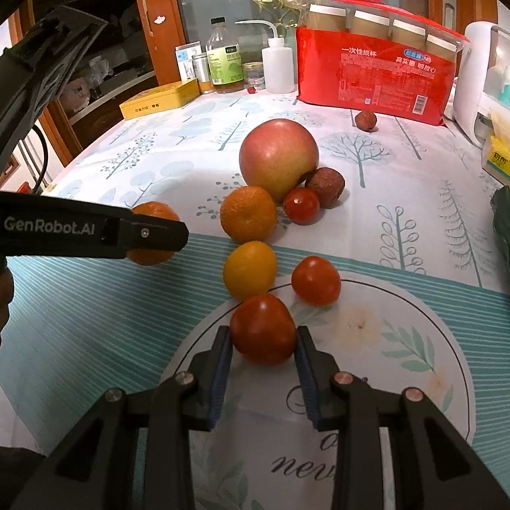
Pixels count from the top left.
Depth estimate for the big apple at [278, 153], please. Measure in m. 0.156 m.
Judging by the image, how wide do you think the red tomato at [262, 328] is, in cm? 3.1 cm.
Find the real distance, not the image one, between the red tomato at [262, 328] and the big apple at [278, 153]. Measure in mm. 121 mm.
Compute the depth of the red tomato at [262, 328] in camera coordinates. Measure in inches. 4.1 in.
